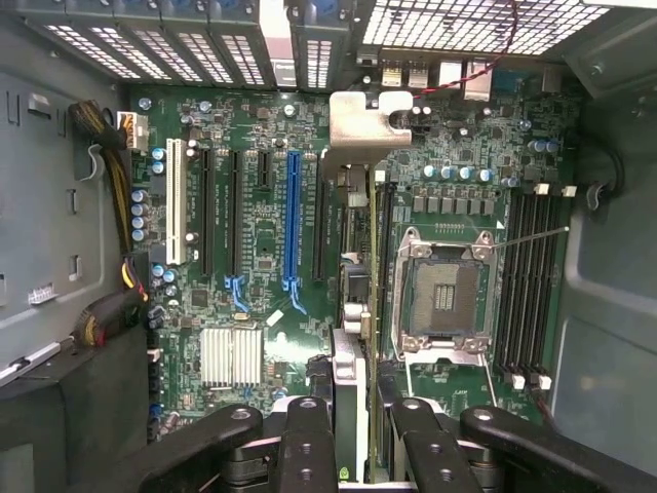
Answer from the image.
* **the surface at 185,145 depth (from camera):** 27.9 centimetres.
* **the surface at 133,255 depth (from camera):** 27.4 centimetres.
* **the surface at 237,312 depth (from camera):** 30.0 centimetres.
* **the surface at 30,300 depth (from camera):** 19.8 centimetres.
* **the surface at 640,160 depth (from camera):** 24.3 centimetres.
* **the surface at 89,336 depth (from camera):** 22.9 centimetres.
